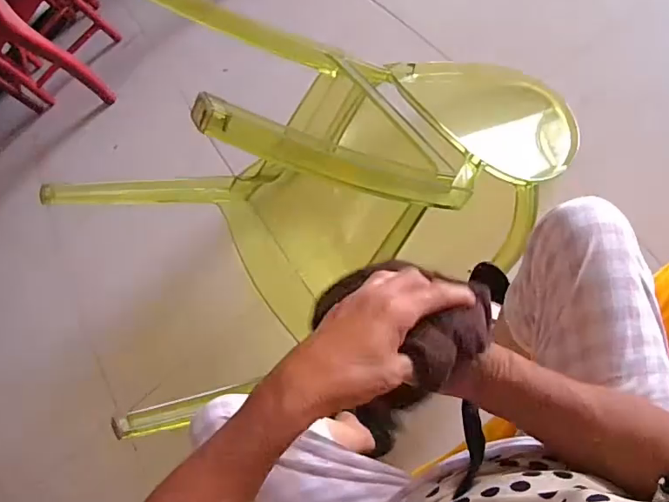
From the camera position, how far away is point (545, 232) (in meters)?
0.523

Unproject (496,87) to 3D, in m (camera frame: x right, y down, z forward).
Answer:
(0.353, -0.360, 1.094)

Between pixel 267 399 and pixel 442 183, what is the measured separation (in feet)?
1.739

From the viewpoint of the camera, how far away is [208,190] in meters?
1.133

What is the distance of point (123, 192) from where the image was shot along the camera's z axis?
111.3cm

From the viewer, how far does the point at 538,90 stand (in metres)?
1.094

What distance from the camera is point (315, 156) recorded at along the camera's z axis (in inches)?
23.31

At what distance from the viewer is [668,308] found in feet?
1.597

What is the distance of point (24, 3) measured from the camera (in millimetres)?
1625

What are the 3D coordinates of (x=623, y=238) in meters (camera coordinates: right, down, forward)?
(0.290, -0.015, 0.481)

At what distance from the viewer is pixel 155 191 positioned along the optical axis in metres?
1.122

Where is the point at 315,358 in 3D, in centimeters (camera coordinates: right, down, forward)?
(-1.2, 6.8, 33.4)

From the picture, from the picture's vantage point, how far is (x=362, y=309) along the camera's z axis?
35.3cm
